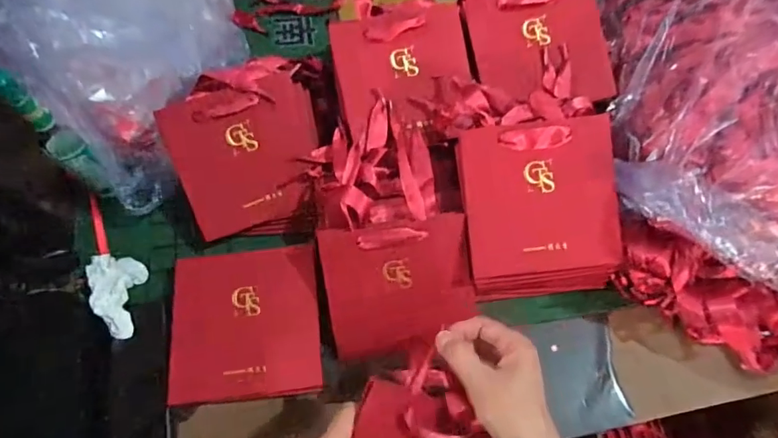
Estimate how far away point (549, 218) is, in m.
0.445
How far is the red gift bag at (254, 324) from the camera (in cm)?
46.8
